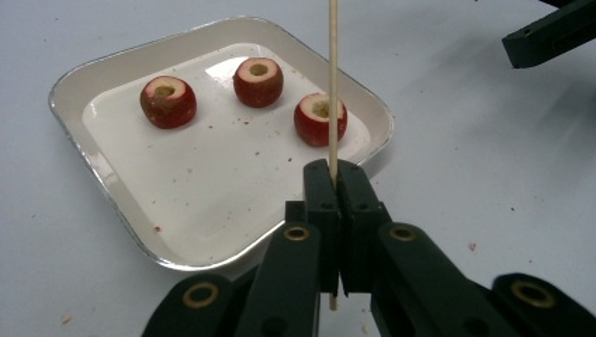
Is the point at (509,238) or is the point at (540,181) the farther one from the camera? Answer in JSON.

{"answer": "point at (540,181)"}

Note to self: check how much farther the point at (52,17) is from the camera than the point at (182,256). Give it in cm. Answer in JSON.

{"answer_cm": 10}

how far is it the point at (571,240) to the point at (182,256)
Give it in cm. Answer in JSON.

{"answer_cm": 20}

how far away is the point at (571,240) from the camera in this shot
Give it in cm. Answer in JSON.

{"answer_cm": 16}

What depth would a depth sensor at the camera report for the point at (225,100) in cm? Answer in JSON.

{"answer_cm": 19}

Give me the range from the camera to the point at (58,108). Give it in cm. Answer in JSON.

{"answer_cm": 15}

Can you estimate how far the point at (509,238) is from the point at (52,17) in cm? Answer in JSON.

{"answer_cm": 34}

